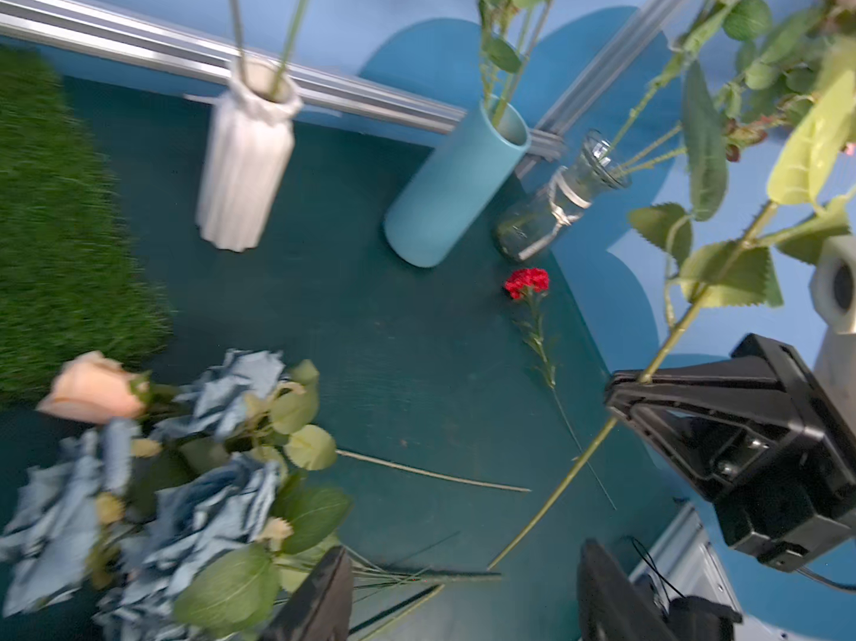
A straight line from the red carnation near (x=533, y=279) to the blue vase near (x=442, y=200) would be 21.2 cm long.
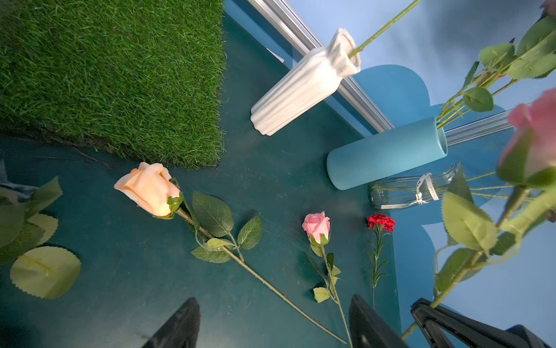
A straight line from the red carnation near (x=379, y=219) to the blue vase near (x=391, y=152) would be 21.6 cm long.
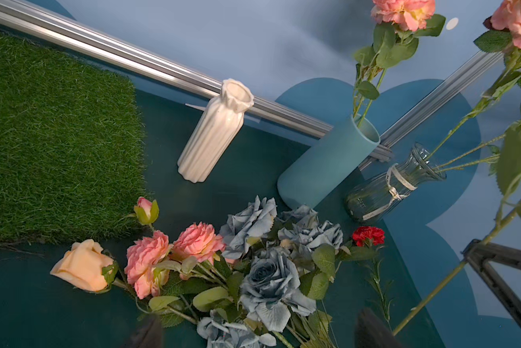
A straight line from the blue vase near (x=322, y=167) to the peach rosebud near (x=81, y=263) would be 37.9 cm long.
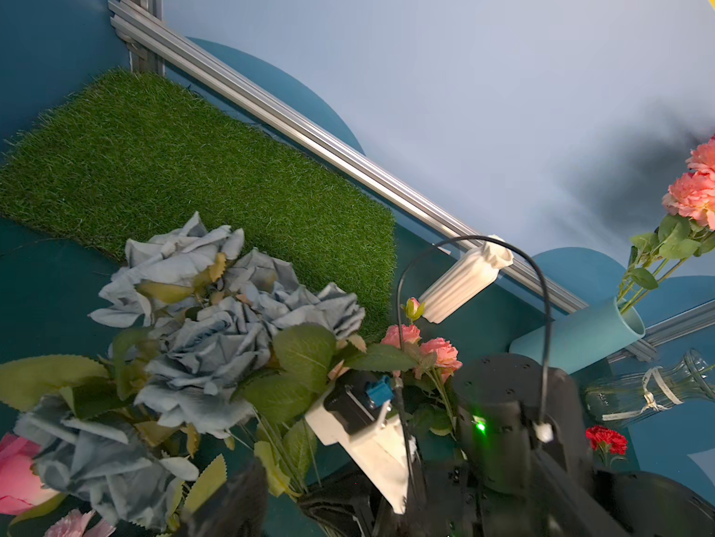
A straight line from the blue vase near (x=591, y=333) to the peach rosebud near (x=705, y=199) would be 21.7 cm long.
